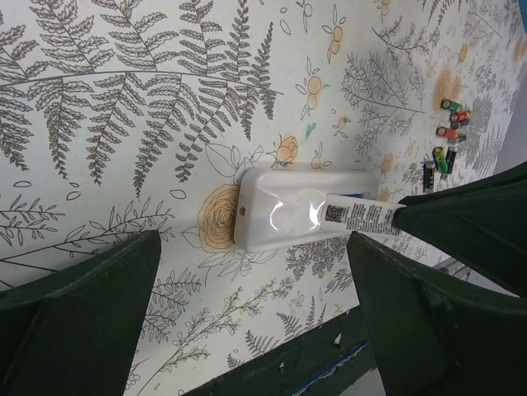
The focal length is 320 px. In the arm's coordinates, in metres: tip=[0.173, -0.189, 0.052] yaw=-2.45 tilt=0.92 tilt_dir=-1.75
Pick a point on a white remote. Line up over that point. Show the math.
White remote: pixel (280, 216)
Where the gripper would land: (208, 218)
Gap right in the picture ≈ 0.031 m
Gap up in the picture ≈ -0.001 m
Picture right, in the arm's axes = (cos(yaw), sin(yaw)) = (cos(-2.45), sin(-2.45)) = (-0.770, -0.638)
Picture up, in the arm's axes = (-sin(yaw), cos(yaw)) = (0.638, -0.770)
Move = gap right * picture right + gap up * picture up = 0.031 * (-0.770, -0.638) + (-0.001) * (0.638, -0.770) = (-0.025, -0.019) m
Goal = tip + move = (0.173, -0.189) + (-0.025, -0.019) = (0.148, -0.208) m
Length of the move = sqrt((-0.025)^2 + (-0.019)^2) = 0.031 m
Lined up to begin with (within 0.02 m)? 0.031 >= 0.02, so no
